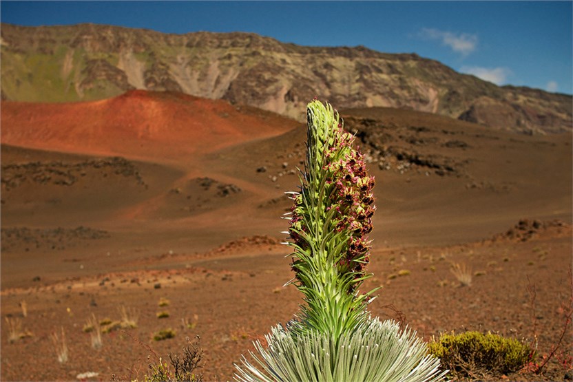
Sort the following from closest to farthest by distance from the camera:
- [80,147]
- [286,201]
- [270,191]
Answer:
[286,201] < [270,191] < [80,147]

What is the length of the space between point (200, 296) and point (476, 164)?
3999 cm

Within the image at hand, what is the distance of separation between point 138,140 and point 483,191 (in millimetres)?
43732

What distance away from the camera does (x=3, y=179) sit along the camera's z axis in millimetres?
51469

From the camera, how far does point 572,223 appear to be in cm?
2641

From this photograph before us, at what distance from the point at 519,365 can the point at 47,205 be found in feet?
162

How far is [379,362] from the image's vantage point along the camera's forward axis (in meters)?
2.41

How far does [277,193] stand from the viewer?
46562 millimetres

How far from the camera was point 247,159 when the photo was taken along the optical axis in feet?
189

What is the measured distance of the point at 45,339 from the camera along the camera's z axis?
12016 mm

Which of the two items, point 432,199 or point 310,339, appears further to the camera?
point 432,199

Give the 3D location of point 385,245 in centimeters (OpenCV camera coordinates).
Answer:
(497, 274, 2788)

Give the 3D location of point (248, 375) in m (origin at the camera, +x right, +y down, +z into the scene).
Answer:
(-0.17, 0.82, 2.48)

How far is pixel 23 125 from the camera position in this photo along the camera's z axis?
243 ft

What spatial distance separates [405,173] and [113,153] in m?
34.4

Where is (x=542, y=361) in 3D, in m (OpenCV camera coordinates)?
(2.22, 1.48, 4.82)

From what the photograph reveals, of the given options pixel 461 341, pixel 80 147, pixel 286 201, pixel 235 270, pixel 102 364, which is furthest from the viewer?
pixel 80 147

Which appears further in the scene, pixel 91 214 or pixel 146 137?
pixel 146 137

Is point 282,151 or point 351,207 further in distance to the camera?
point 282,151

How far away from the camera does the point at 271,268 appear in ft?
75.6

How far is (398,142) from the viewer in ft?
178

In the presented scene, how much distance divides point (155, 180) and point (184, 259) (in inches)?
1077

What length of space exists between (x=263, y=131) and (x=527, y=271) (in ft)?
204
